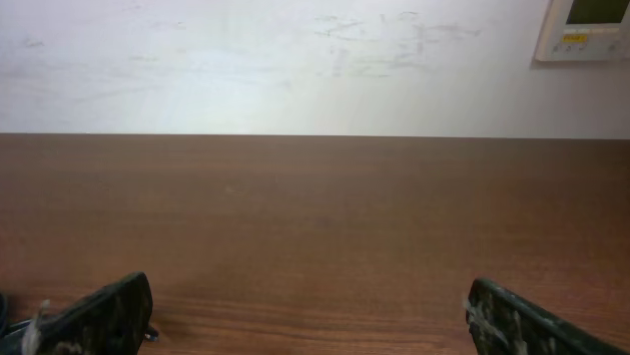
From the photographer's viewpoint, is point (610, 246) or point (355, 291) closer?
point (355, 291)

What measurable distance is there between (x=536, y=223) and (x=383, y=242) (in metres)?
0.19

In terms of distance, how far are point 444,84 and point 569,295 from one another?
38.5cm

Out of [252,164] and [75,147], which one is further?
[75,147]

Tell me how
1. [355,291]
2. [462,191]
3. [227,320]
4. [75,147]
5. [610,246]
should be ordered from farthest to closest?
[75,147] → [462,191] → [610,246] → [355,291] → [227,320]

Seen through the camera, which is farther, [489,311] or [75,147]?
[75,147]

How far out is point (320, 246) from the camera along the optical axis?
1.178 feet

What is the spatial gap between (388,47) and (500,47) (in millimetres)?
185

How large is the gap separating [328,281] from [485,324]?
0.791 feet

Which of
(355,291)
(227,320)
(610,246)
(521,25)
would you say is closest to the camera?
(227,320)

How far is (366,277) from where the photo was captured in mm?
320

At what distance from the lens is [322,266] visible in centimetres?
33.4

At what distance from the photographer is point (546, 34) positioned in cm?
51.9

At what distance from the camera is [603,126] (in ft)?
1.96

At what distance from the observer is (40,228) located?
1.276 feet

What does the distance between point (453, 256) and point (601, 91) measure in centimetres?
47.9

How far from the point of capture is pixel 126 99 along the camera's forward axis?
611mm

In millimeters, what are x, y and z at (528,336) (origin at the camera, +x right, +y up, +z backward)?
(46, -34, -70)

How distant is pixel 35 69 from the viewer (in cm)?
58.8

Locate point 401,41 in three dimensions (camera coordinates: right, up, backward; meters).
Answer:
(0.143, 0.225, -0.539)

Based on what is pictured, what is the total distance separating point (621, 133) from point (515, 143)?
207mm

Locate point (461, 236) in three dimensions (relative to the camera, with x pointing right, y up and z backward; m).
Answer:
(0.168, -0.067, -0.373)

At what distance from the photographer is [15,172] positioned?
1.673 ft
